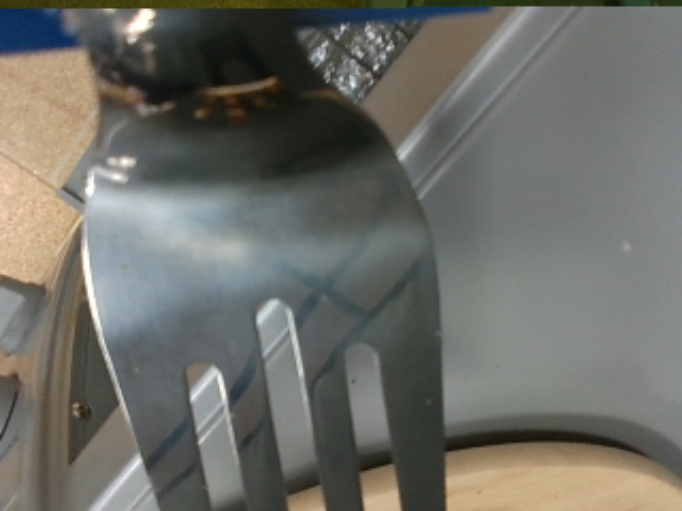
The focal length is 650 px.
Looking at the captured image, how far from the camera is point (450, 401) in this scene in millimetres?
177

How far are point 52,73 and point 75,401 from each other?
0.211 meters

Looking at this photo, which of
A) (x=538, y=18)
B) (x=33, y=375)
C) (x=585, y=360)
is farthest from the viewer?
(x=33, y=375)

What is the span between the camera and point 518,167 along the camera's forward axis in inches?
5.68

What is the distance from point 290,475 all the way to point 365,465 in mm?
21

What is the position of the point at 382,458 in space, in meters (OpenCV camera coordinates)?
(0.009, 0.057, 0.180)

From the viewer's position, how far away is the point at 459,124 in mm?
138

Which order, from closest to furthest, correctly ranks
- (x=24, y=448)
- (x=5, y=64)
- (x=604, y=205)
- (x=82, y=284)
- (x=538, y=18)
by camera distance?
(x=538, y=18)
(x=604, y=205)
(x=24, y=448)
(x=82, y=284)
(x=5, y=64)

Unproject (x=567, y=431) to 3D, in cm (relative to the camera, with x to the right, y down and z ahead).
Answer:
(6.2, 5.1, 18.7)

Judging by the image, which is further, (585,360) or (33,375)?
(33,375)

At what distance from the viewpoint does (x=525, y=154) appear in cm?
14.3

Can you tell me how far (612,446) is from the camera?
192 millimetres

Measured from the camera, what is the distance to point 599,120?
0.141m

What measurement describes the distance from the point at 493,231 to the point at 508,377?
0.046 m

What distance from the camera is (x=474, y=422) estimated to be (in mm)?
181

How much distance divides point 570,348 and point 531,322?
15 mm

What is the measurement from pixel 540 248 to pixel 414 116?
45 mm

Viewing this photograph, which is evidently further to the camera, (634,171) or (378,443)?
(378,443)

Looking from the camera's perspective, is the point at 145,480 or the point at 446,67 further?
the point at 145,480

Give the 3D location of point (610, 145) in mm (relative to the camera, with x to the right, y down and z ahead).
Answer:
(57, -23, 144)

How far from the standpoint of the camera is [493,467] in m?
0.168

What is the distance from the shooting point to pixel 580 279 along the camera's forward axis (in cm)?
16.1

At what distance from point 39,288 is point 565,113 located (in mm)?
260
